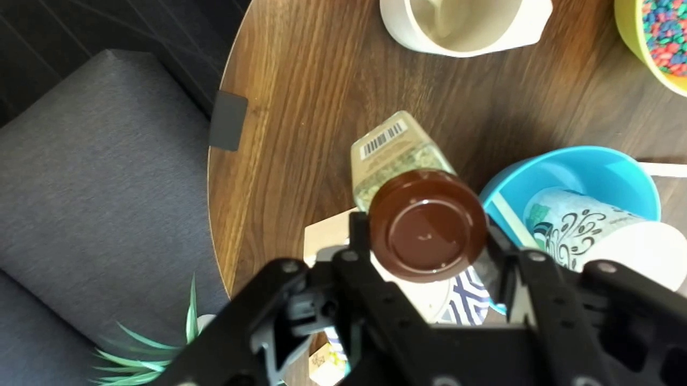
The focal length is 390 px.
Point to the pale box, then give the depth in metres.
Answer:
(324, 231), 0.383 metres

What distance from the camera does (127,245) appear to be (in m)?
1.054

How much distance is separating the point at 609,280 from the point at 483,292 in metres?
0.247

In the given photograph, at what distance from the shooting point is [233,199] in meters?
0.378

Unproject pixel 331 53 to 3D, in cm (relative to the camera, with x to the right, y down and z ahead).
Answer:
(-1.3, -12.1, 33.6)

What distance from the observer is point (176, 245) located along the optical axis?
1.071m

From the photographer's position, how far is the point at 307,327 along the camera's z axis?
0.118 metres

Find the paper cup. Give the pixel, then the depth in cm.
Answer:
(601,236), 29.7 cm

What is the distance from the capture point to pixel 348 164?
37.5 centimetres

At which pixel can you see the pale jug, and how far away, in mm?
[489,27], 276 mm

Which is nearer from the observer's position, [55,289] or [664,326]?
[664,326]

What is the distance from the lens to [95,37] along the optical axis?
4.022 feet

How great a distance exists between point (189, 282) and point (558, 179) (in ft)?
3.313

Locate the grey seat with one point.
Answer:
(102, 177)

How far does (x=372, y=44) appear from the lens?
0.337 metres

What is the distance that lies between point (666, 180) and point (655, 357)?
1.336ft

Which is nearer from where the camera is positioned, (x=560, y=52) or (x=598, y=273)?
(x=598, y=273)

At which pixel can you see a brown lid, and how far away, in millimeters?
(428, 227), 146 millimeters

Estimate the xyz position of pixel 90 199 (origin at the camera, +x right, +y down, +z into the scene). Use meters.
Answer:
(-0.652, 0.012, 1.003)

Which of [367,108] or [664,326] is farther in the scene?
[367,108]

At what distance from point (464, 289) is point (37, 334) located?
1205 mm

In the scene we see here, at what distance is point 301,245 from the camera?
404 millimetres

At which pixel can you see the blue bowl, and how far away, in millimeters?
(606, 183), 371 millimeters
